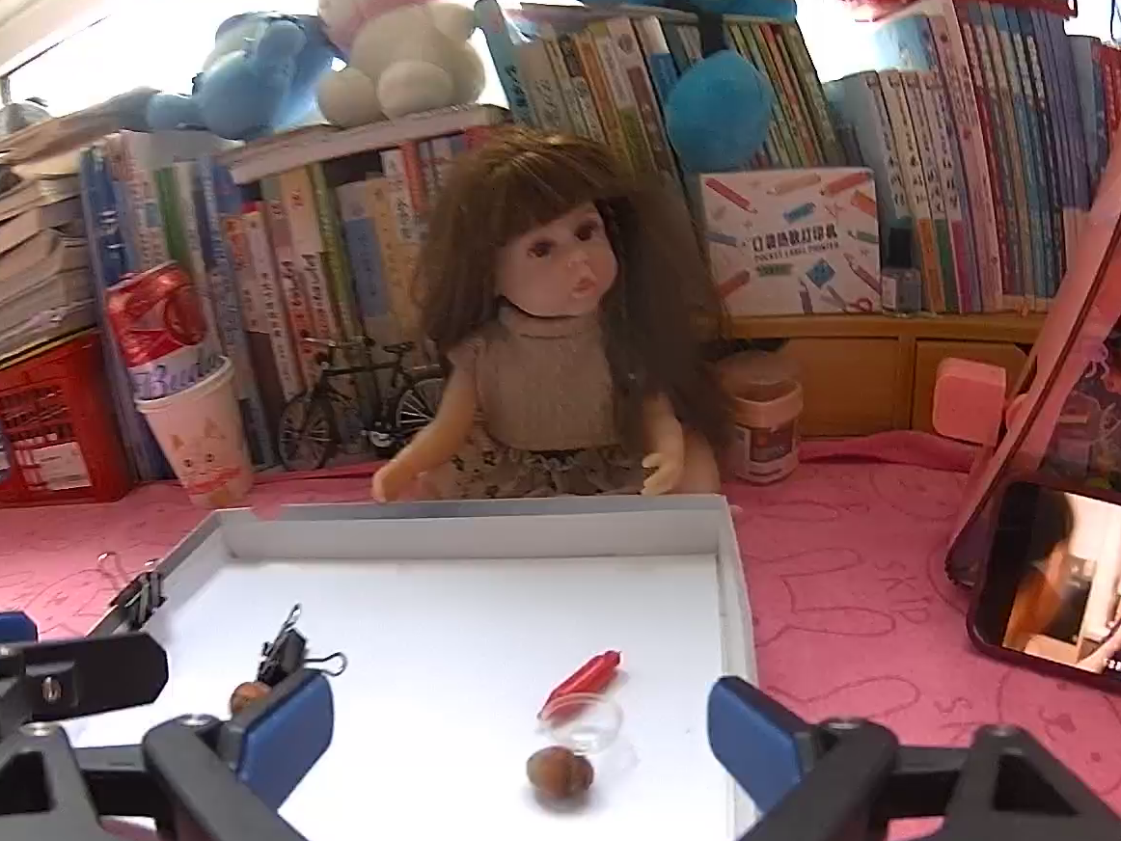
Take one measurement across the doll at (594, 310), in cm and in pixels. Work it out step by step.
Actual size ≈ 17.5 cm
Opposite edges: (421, 315), (720, 307)
Apparent size = √((720 − 421)² + (315 − 307)²) = 299 px
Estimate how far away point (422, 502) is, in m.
0.388
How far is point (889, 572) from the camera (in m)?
0.334
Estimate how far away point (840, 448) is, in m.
0.444
